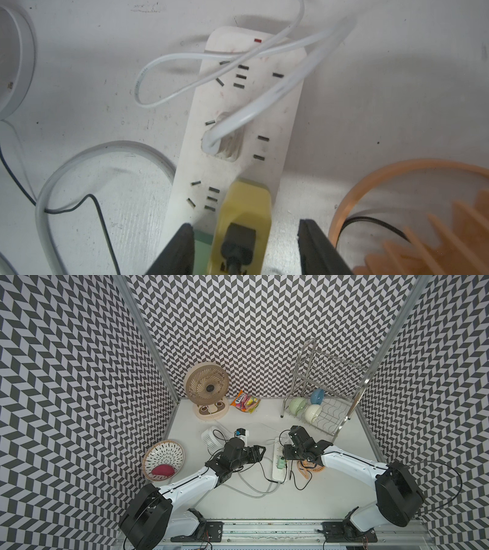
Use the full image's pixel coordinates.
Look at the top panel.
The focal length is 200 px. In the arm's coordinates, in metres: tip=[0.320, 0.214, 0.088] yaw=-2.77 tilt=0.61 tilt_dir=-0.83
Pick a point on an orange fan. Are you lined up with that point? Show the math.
Orange fan: pixel (446, 241)
Spot straight below the gripper: (252, 183)
Offset right in the picture ≈ 0.122 m
Offset up in the picture ≈ -0.022 m
Picture right, in the arm's axes = (cos(yaw), sin(yaw)) = (cos(-2.77), sin(-2.77)) = (-0.932, -0.363)
Picture up, in the arm's axes = (-sin(yaw), cos(yaw)) = (0.363, -0.932)
Move = offset right × picture right + offset up × picture up = 0.122 × (-0.932, -0.363) + (-0.022) × (0.363, -0.932) = (-0.122, -0.024) m
New position = tip + move = (0.320, 0.214) + (-0.122, -0.024) = (0.198, 0.190) m
Length of the move = √((-0.122)² + (-0.024)²) = 0.124 m
Lined up (within 0.02 m)? 0.124 ≥ 0.02, so no
